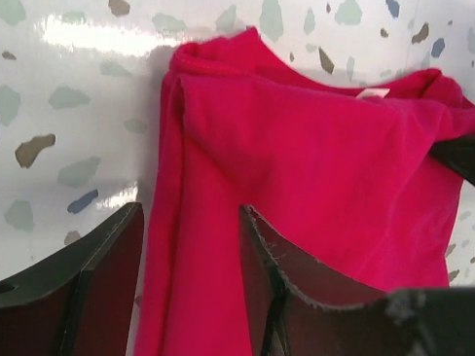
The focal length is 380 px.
Question: How far forward of the tool tip is the red cloth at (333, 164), along the tool axis?
1: 2 centimeters
2: 4 centimeters
Answer: 2

Question: Could you work out how far sideways the hand needs to shift to line up with the red cloth?
1: left 7 centimeters
2: right 7 centimeters
Answer: 2

